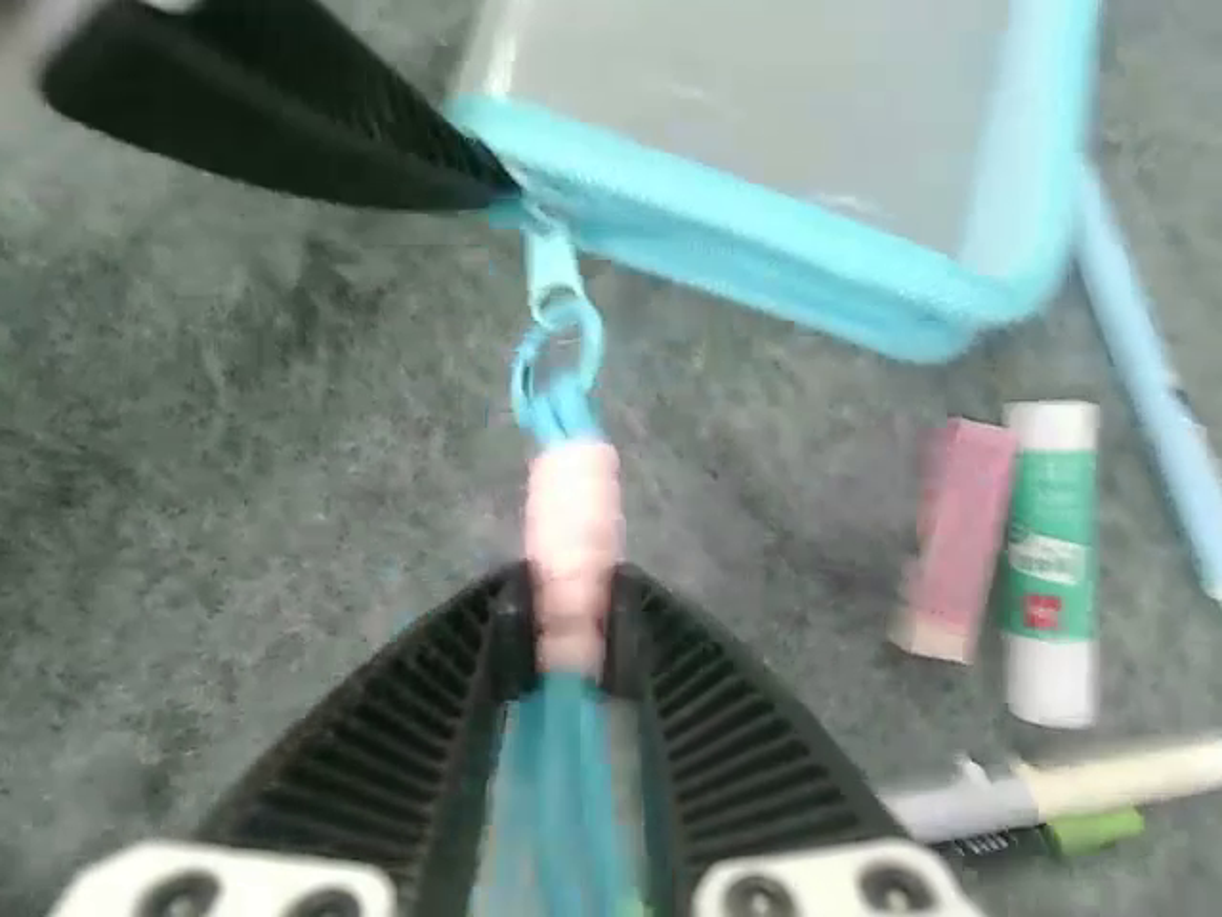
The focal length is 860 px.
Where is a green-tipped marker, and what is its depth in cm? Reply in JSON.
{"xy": [1095, 833], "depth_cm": 22.4}
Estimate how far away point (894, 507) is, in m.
0.223
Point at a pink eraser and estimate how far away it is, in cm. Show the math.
Location: (951, 539)
Opposite edges: (931, 656), (982, 423)
Apparent span = sqrt((982 - 931)^2 + (656 - 423)^2) = 239 px
Actual span ≈ 5.8 cm
Depth = focal length * actual span / apparent span = 860 * 5.8 / 239 = 20.9 cm
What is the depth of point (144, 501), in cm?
19.8
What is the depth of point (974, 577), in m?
0.211
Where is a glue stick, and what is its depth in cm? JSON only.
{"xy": [1045, 566], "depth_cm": 21.3}
